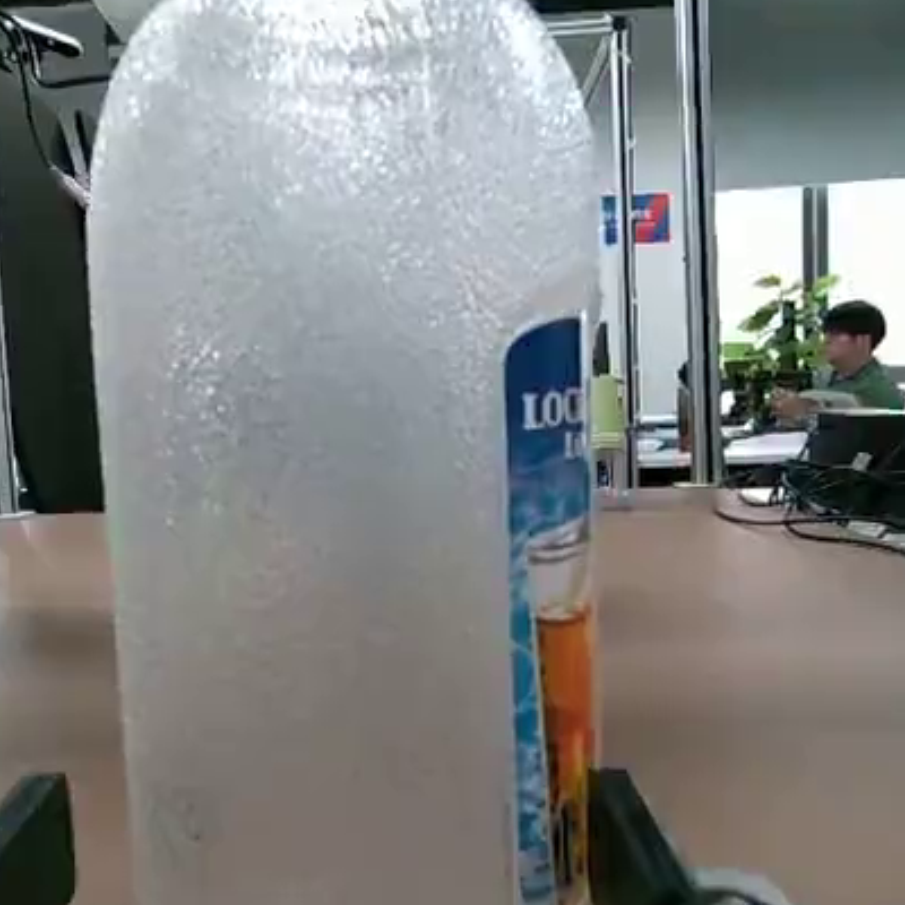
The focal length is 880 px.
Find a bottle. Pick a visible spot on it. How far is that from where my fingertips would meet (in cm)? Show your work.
Where the fingertips would meet: at (337, 779), depth: about 15.6 cm
Bottle: at (345, 197), depth: about 12.0 cm
Ahead = object depth - fingertip depth = 12.0 - 15.6 = -3.6 cm
Right of the fingertips: about 0.3 cm
Down from the fingertips: about -9.2 cm
Total distance = sqrt(ahead^2 + right^2 + down^2) = sqrt((-3.6)^2 + 0.3^2 + (-9.2)^2) = 9.9 cm
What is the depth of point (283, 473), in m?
0.123
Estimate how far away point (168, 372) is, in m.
0.127
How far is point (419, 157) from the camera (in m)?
0.122
